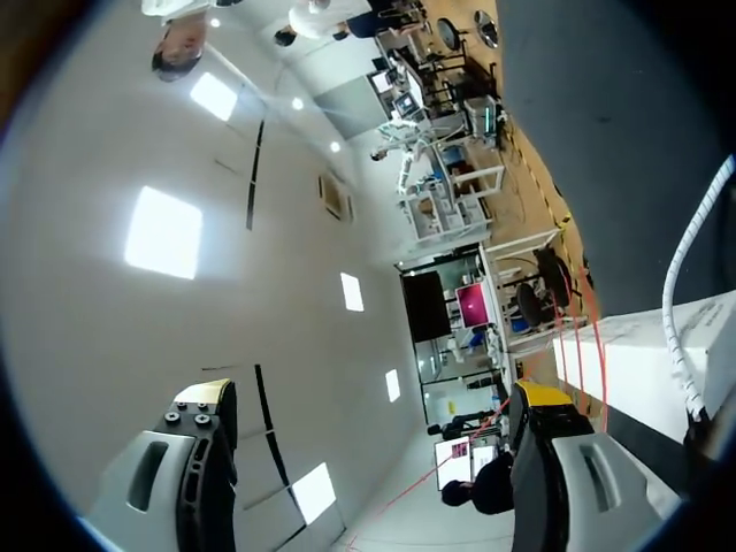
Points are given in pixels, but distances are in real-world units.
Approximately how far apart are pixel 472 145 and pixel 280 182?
3.107 metres

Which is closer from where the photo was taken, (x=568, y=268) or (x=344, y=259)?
(x=568, y=268)

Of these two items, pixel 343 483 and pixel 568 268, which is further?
pixel 343 483

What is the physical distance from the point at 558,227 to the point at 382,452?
4059mm

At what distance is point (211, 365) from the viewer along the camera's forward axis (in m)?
1.382

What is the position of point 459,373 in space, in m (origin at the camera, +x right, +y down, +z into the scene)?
(2.150, 2.322, 5.558)

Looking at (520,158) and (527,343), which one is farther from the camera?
(520,158)

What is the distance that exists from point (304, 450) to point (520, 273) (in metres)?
3.542

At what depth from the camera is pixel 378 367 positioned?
4.182m

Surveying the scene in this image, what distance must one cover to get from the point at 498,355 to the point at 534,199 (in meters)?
1.496

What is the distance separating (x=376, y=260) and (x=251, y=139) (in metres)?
3.570

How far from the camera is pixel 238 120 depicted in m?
2.089

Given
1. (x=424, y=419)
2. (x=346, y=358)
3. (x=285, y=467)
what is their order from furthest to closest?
(x=424, y=419) → (x=346, y=358) → (x=285, y=467)

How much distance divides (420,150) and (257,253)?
2.011 metres

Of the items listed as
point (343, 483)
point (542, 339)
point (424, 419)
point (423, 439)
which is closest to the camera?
point (542, 339)

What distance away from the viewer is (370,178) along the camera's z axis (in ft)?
17.380

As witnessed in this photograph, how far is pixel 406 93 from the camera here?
1.837 m

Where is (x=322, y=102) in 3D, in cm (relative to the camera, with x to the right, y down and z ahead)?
(-119.4, -411.8, 440.9)

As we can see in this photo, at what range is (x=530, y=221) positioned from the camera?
2.154 metres

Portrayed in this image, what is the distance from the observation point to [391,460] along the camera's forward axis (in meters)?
3.569

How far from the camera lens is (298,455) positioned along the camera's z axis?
182.8 cm

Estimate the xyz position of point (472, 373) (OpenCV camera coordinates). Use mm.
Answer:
(2455, 2309, 5437)

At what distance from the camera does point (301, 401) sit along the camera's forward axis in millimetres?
2180
